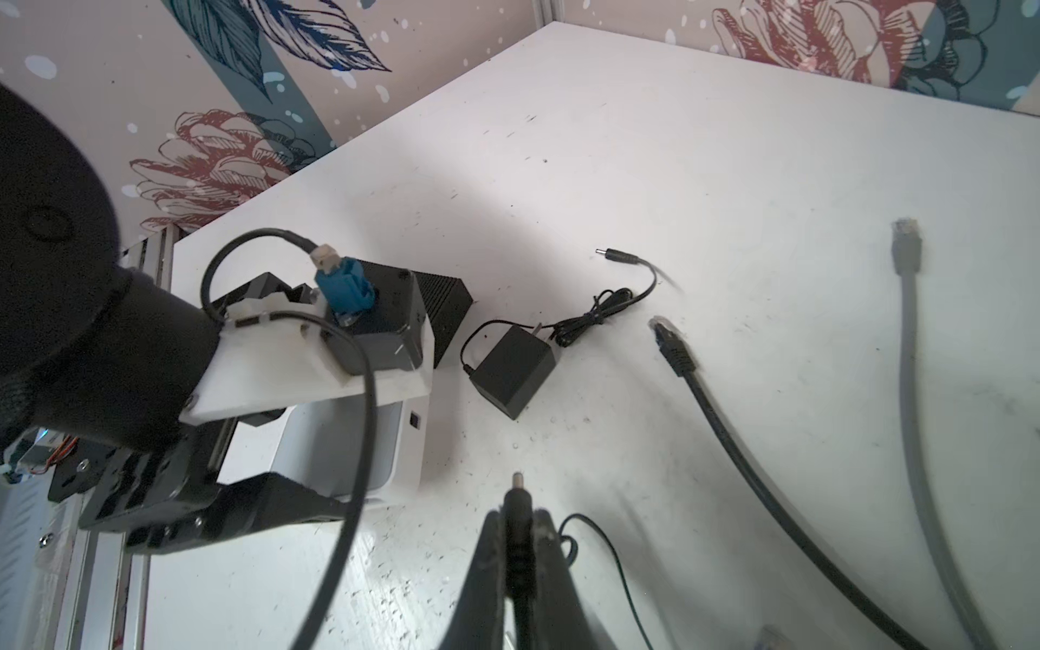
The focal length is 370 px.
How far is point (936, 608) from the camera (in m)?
0.15
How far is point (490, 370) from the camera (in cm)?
24.3
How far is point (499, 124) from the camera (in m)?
0.49
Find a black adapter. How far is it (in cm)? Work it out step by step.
Position in the image: (514, 369)
Endpoints: (489, 401), (538, 338)
Size in pixels = √((538 - 489)² + (401 - 338)²) = 80 px
True size ≈ 5.0 cm
Depth = focal length × true size / size in pixels = 370 × 5.0 / 80 = 23.1 cm
